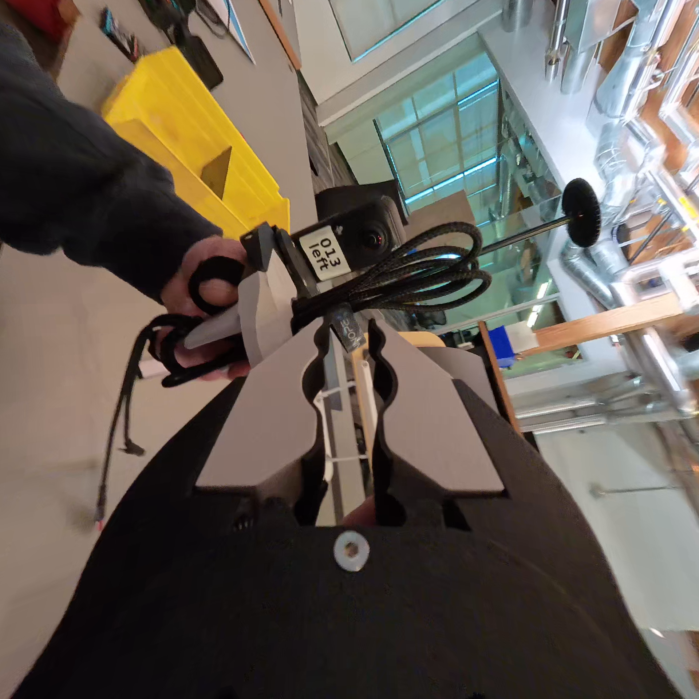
Measure how far the spot at (244, 11) and the spot at (678, 412) are from each other. I need it in centimeters. Round it. Spell it out. Answer: Three hundred seventy-seven centimetres.
Would you say the spot at (37, 384) sits under 19 centimetres away from the camera? Answer: Nope.
How distant is the spot at (334, 205) from the spot at (651, 122) in centimeters? Round it. Spell it out. Answer: Three hundred thirty-four centimetres.
